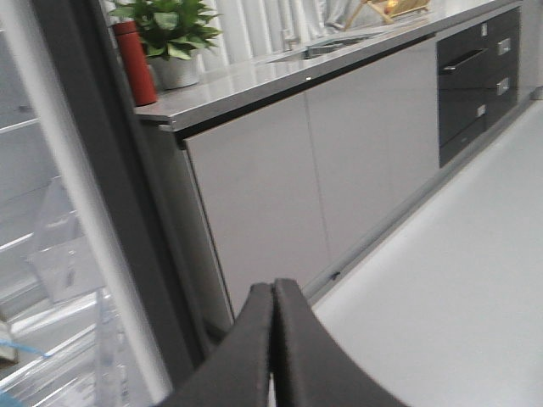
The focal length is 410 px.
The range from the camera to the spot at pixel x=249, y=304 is 0.10 metres.
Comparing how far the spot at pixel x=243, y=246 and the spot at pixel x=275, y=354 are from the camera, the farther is the spot at pixel x=243, y=246.
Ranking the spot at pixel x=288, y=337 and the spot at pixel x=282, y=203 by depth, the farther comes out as the spot at pixel x=282, y=203.
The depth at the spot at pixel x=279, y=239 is 1.36 metres.
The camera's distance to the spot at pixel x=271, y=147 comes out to 1.27 metres.
